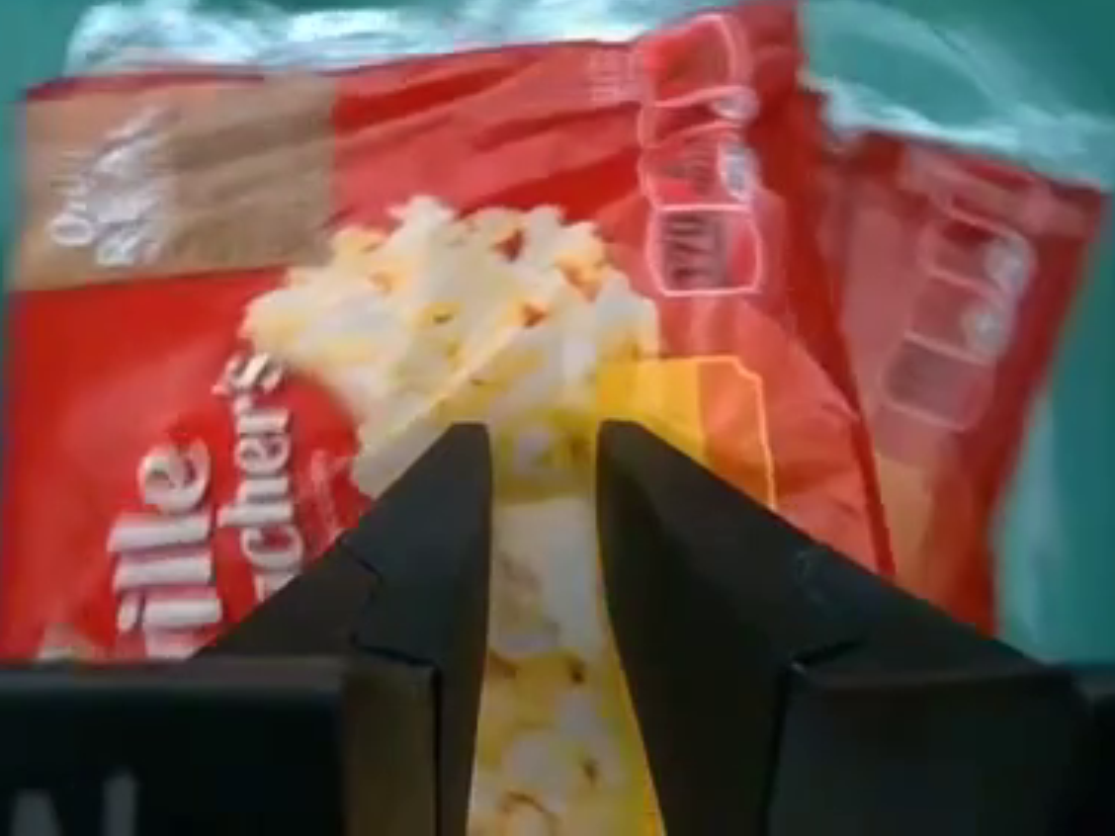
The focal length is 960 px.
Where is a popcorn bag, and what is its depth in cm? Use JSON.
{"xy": [398, 223], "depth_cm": 12.3}
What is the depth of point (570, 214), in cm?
12.1
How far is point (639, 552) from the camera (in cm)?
8.7
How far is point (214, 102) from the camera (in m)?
0.129
